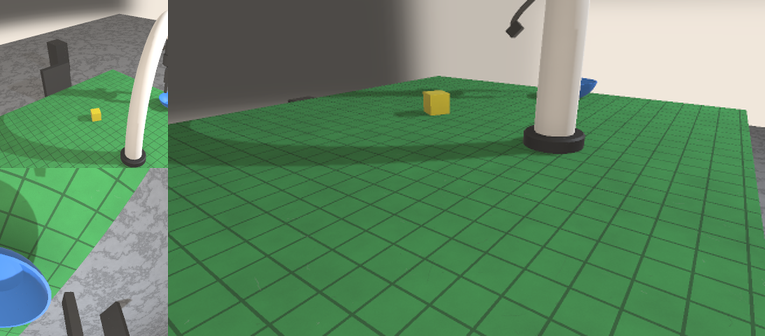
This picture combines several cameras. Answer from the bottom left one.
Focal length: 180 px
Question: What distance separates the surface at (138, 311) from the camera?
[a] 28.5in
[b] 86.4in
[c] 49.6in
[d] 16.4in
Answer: [b]

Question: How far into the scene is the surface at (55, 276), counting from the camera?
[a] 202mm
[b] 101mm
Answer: [a]

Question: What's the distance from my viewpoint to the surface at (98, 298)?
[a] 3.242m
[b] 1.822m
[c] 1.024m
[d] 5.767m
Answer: [b]

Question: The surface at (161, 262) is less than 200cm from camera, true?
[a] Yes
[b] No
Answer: [a]

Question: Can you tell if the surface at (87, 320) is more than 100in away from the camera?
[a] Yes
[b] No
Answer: [b]

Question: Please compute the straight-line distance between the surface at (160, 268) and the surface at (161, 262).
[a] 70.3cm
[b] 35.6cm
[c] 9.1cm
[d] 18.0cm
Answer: [c]

